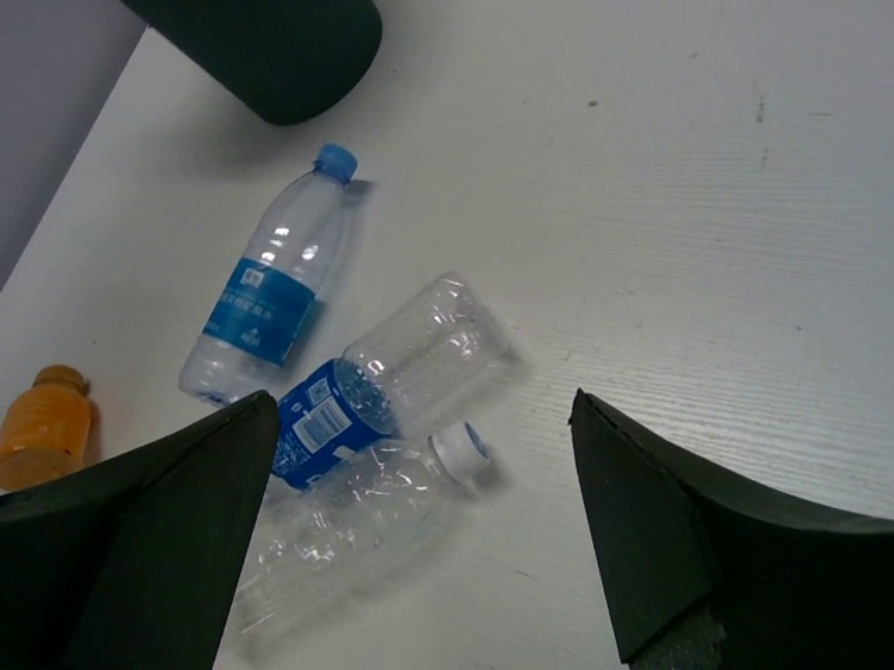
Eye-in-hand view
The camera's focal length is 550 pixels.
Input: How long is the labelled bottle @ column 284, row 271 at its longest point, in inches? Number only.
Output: 8.7
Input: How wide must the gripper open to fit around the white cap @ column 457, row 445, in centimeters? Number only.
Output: 2.4
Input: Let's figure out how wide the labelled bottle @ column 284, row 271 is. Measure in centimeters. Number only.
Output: 6.5
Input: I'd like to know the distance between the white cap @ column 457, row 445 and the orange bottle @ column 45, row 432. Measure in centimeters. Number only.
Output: 37.8
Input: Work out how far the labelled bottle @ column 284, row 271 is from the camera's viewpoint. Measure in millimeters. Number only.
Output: 407
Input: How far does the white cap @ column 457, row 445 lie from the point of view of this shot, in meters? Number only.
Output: 0.305
